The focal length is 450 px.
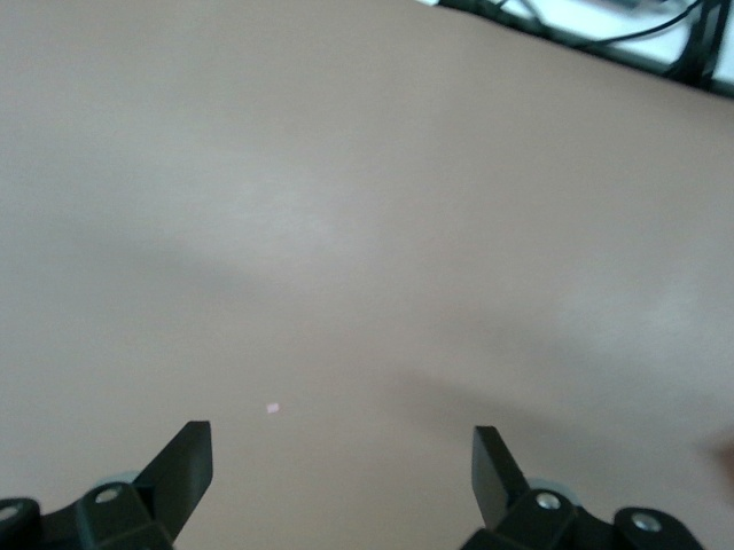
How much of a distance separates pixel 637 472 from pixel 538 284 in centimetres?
18.8

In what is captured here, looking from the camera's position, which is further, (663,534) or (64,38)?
(64,38)

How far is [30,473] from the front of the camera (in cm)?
44.3

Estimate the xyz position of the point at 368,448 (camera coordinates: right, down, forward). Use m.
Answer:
(-0.002, 0.157, 0.412)

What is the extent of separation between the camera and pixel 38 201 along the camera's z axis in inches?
17.24

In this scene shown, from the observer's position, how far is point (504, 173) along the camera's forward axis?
397mm

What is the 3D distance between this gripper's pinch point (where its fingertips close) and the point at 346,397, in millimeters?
253

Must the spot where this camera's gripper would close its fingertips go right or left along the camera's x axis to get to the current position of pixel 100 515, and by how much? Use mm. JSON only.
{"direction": "left", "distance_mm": 49}

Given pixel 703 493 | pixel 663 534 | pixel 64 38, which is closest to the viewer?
pixel 663 534

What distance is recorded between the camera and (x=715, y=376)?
15.09 inches

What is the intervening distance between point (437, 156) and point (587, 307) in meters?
0.190

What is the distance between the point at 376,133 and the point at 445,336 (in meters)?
0.196

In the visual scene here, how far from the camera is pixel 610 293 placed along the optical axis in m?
0.390

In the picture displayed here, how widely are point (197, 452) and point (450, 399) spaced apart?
299 millimetres

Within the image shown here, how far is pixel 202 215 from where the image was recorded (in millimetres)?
423

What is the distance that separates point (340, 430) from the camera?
414mm

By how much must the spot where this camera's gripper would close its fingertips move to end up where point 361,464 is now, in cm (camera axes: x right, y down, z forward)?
(0.2, 11.0, 24.8)

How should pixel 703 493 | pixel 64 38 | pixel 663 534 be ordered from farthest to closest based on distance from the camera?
pixel 64 38
pixel 703 493
pixel 663 534

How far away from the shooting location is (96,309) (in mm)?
434

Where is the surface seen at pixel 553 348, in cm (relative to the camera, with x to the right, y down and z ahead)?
(16.3, 6.2, 39.5)

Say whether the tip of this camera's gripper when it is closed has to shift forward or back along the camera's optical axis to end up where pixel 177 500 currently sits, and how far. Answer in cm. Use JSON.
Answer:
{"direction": "back", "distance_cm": 4.1}

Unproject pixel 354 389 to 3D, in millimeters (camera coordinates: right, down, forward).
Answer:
(-14, 101, 412)

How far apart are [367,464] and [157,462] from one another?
32.2cm

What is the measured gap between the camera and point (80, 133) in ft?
1.419

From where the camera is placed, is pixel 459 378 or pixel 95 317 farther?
pixel 95 317

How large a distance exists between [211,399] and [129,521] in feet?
1.156

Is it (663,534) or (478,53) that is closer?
(663,534)
